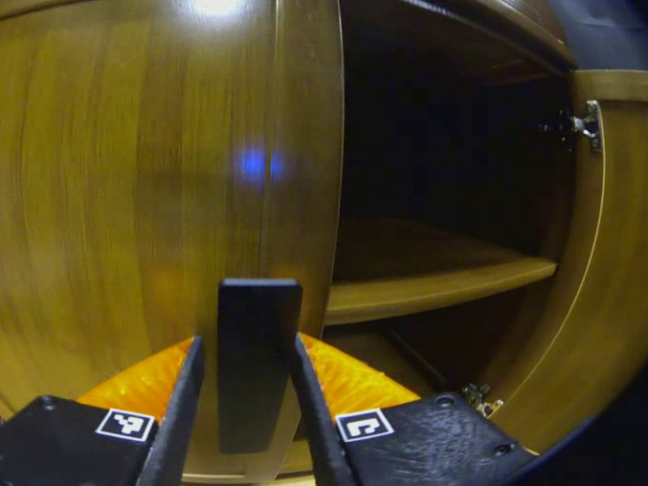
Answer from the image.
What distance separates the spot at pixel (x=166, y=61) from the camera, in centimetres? The spot at pixel (x=166, y=61) sits about 8.9cm away.
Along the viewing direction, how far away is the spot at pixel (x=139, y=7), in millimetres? That's 73mm.
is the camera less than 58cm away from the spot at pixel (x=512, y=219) Yes
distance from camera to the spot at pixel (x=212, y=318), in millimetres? Maybe 130mm.
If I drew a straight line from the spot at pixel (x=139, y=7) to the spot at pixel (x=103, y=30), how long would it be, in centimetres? About 2.0cm, straight-line.
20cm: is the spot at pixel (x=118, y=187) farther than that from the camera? No
